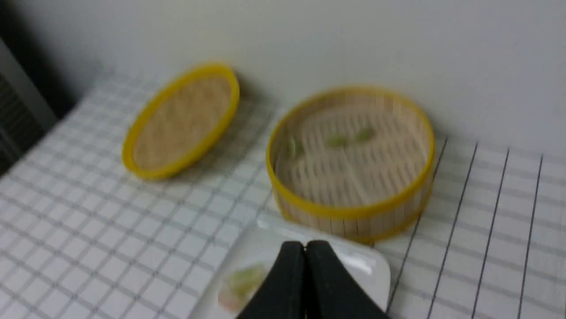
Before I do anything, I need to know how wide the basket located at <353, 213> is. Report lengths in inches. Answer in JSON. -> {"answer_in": 10.4}
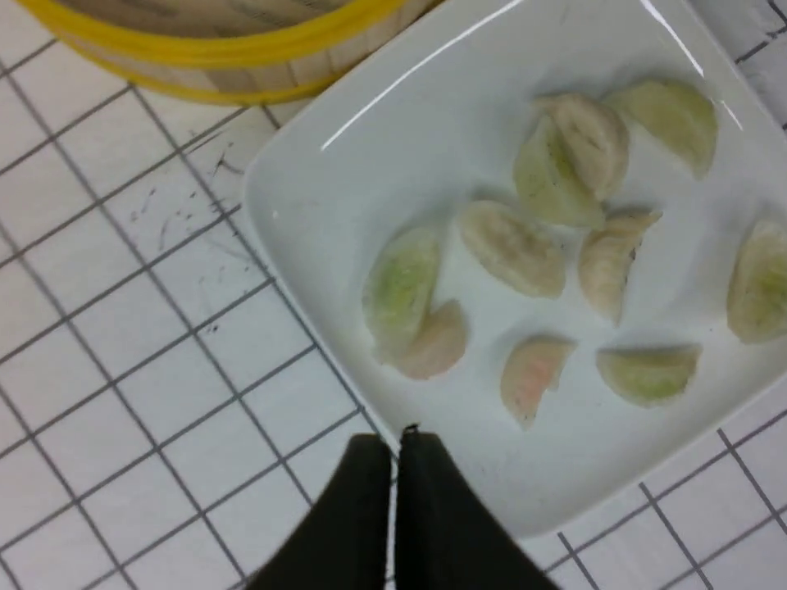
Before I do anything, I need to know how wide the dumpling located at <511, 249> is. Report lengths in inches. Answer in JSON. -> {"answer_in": 1.2}
